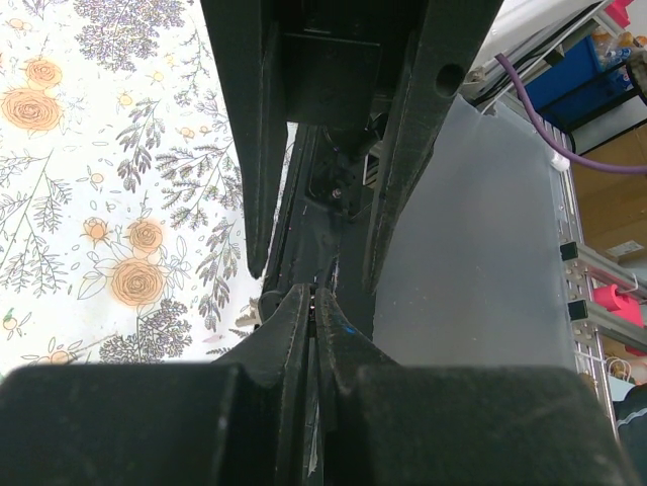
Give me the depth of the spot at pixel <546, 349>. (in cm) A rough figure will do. Looks like 57 cm.
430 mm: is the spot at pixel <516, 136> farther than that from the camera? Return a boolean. True
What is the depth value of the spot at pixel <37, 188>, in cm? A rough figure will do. It's about 31 cm away.
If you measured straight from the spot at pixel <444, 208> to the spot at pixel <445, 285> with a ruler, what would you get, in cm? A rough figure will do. I get 12 cm.
